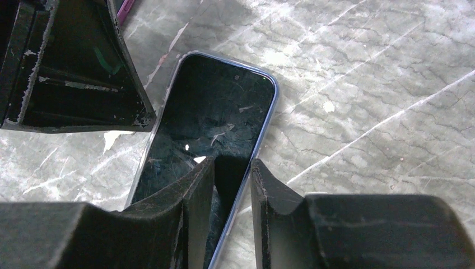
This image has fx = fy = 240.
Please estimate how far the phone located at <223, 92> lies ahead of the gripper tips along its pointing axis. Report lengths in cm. 4.0 centimetres
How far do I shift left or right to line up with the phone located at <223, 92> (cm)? left by 0.7 centimetres
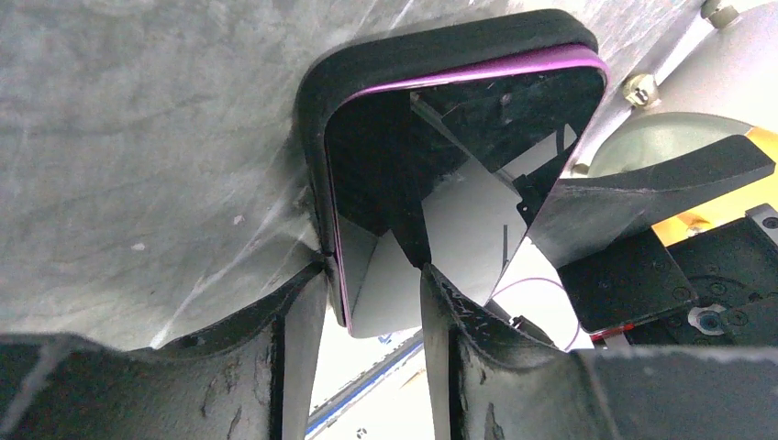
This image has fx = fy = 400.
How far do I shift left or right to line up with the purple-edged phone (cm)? right by 2.2 centimetres
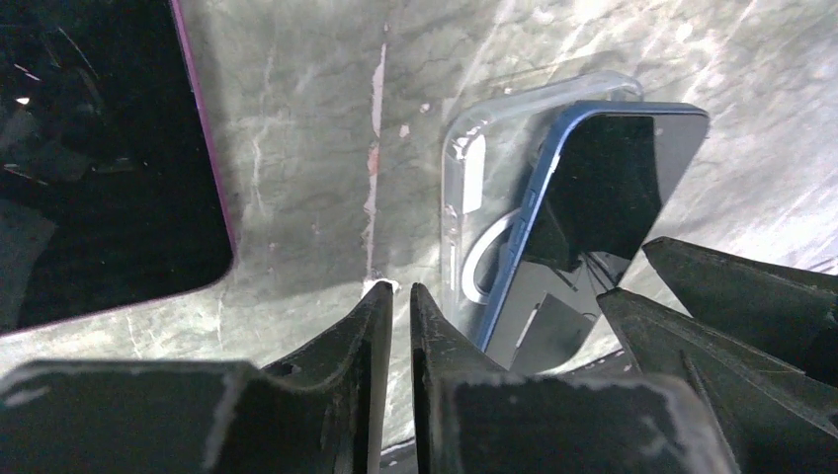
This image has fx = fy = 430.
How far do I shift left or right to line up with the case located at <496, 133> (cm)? right by 3.2 centimetres
